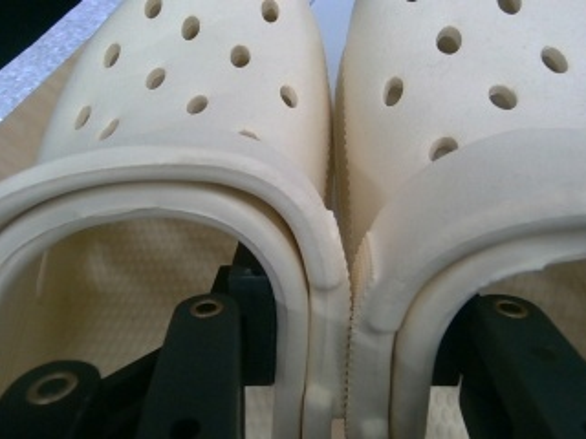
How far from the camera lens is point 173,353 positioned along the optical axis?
0.198 feet

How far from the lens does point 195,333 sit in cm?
6.5

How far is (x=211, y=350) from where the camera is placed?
61mm

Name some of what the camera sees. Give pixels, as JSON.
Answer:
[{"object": "cream clogs", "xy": [323, 138]}]

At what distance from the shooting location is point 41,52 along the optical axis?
4.568 ft

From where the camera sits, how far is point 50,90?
0.466m

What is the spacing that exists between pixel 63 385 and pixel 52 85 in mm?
514

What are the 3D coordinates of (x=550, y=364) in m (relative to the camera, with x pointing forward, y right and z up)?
(0.057, 0.037, -0.021)

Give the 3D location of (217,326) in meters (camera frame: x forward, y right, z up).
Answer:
(0.067, -0.013, -0.018)

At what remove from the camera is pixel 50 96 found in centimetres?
46.3

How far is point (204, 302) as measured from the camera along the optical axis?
74mm

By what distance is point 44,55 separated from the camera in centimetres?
138.9
